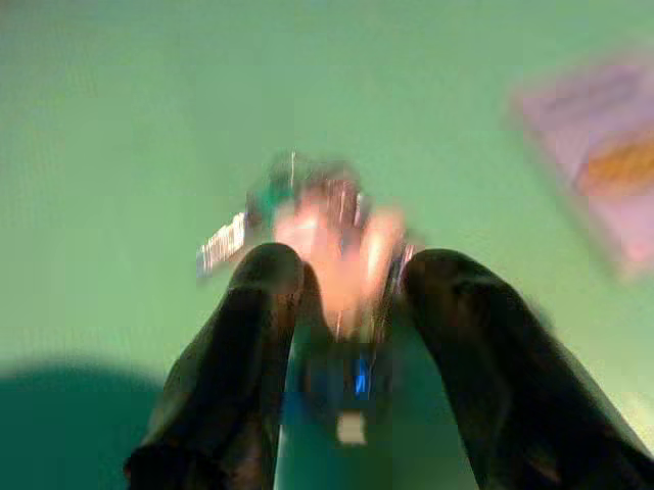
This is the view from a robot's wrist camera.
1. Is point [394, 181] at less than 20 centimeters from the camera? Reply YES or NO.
YES
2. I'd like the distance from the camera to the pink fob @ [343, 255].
11.7 centimeters
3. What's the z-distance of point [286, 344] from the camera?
7.7 centimeters
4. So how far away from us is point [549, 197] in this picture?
11.6 centimeters
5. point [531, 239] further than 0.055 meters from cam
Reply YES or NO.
YES
